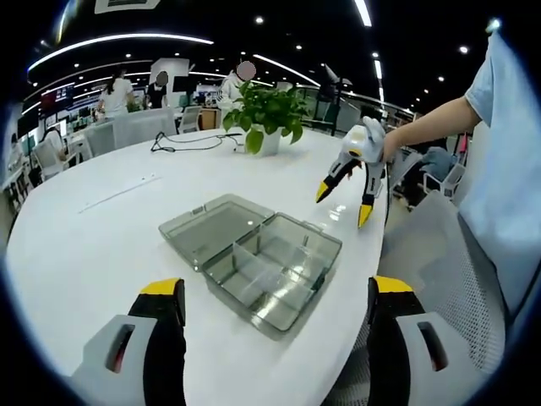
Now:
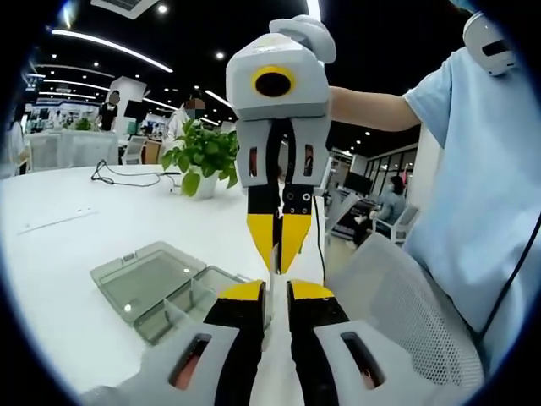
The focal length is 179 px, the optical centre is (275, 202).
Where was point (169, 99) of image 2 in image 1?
[217, 68]
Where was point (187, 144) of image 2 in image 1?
[246, 105]
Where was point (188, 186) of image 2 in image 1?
[252, 144]
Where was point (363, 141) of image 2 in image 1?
[422, 99]
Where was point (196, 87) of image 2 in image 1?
[243, 53]
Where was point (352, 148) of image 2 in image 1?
[412, 106]
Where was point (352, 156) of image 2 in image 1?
[413, 114]
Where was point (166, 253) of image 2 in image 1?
[235, 204]
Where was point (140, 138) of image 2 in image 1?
[194, 107]
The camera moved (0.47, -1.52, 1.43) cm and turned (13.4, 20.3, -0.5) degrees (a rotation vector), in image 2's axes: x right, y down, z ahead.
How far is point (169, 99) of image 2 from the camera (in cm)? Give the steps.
Same point in image 1: (217, 68)
Lens distortion: too large to triangulate
Depth by eye ≈ 405.4 cm
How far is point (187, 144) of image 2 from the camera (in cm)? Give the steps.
Same point in image 1: (246, 105)
Lens distortion: too large to triangulate
Depth by eye ≈ 59.9 cm
